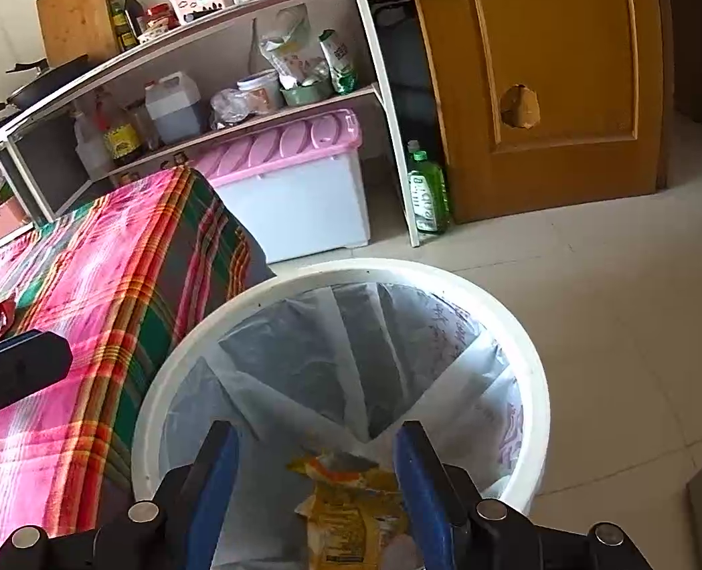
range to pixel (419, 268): 28.4 cm
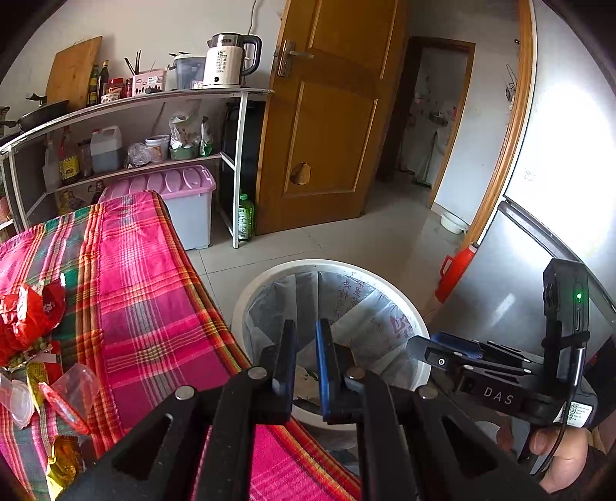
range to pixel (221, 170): 115.6 cm
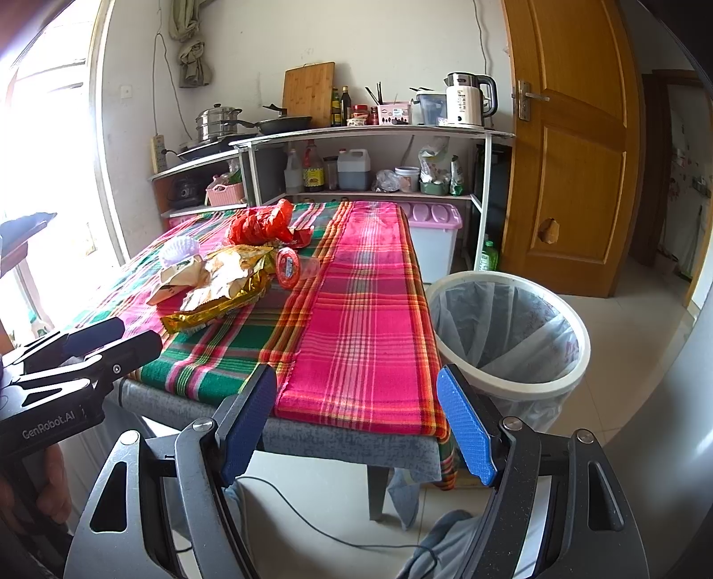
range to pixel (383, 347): 22.4 cm
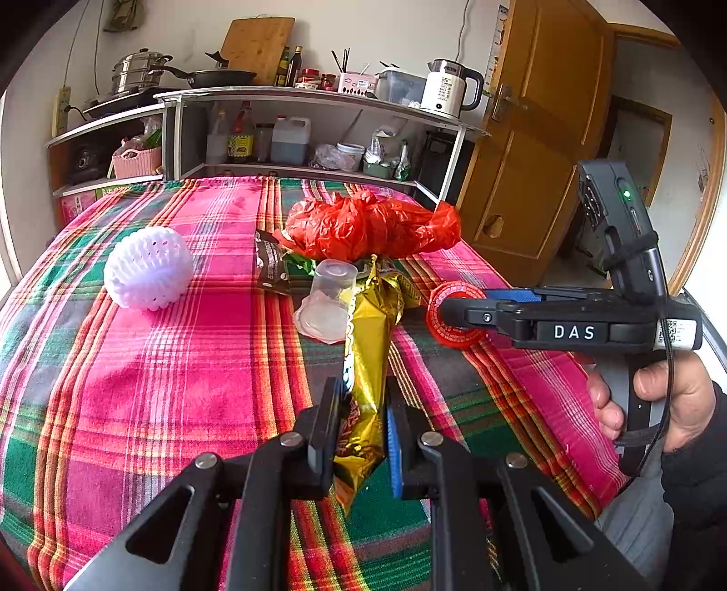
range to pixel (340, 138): 114.4 cm
